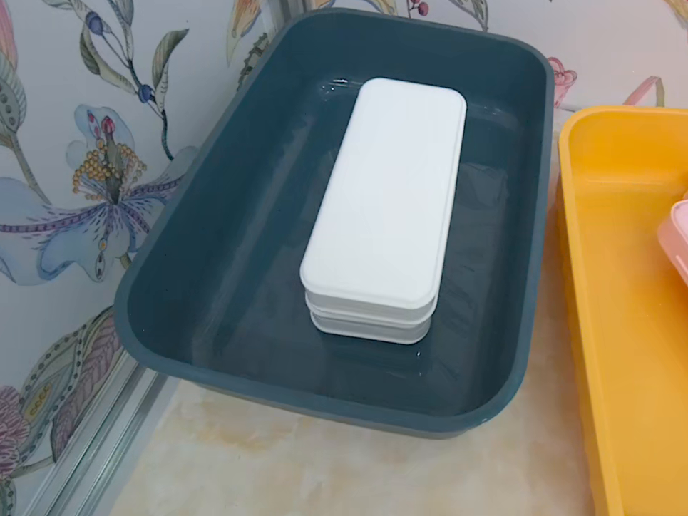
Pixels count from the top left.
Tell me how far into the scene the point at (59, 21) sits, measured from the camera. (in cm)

About 33.2 cm.

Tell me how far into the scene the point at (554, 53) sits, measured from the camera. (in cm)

About 46.2 cm.

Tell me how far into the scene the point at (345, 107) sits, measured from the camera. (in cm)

About 49.4 cm.

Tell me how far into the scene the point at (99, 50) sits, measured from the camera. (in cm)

About 36.0 cm.

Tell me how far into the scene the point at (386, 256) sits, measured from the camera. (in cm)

About 31.4 cm.

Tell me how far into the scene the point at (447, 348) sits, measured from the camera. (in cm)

About 34.1 cm.

